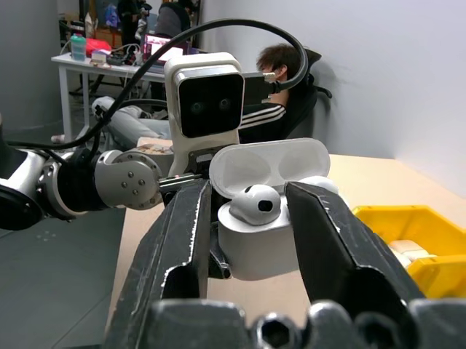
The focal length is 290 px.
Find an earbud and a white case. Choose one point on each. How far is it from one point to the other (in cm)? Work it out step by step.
Earbud: pixel (255, 206), depth ≈ 10.5 cm
White case: pixel (240, 239), depth ≈ 10.9 cm
Difference across the image ≈ 1.4 cm
Depth difference = 10.9 - 10.5 = 0.4 cm
Total distance = √(difference across the image² + depth difference²) = √(1.4² + 0.4²) = 1.5 cm
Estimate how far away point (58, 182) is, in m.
0.265
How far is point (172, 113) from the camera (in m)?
0.181
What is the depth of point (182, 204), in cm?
7.5
